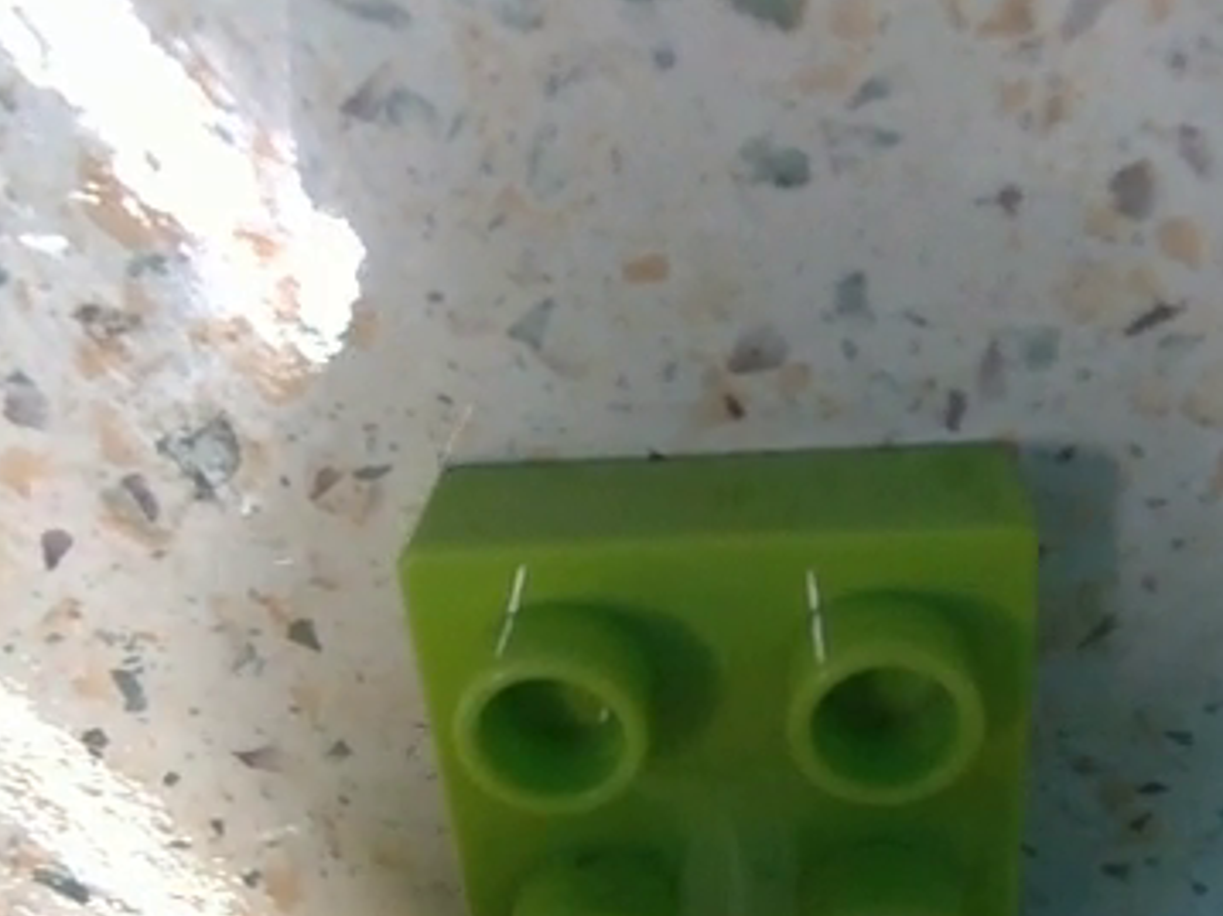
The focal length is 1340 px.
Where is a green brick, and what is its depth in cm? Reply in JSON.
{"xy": [725, 681], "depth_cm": 6.9}
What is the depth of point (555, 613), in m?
0.07
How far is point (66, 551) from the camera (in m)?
0.08
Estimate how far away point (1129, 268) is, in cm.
6.7
